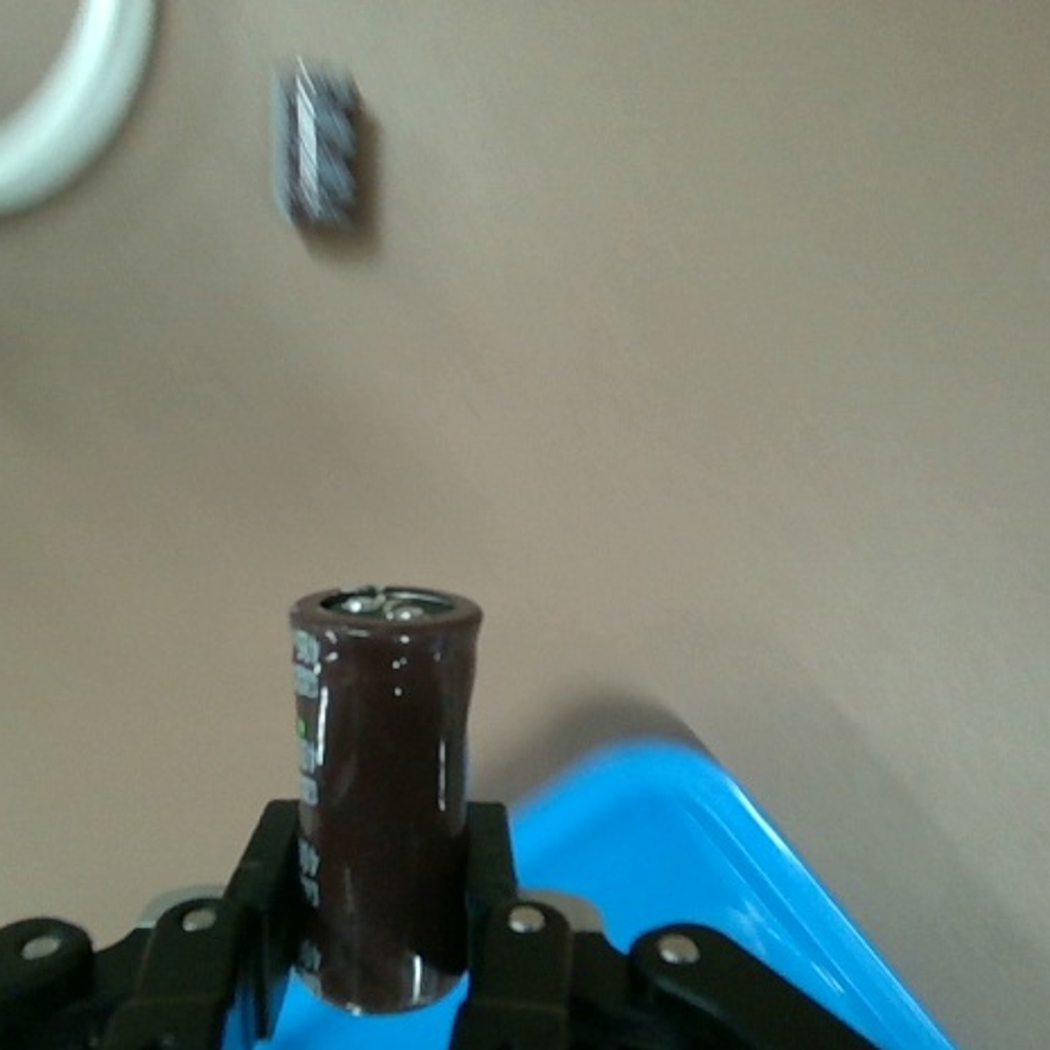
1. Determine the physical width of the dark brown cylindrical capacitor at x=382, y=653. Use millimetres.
25 mm
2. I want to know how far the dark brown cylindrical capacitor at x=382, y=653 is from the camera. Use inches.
4.8 in
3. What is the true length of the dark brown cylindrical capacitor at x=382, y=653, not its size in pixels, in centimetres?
6.4 cm
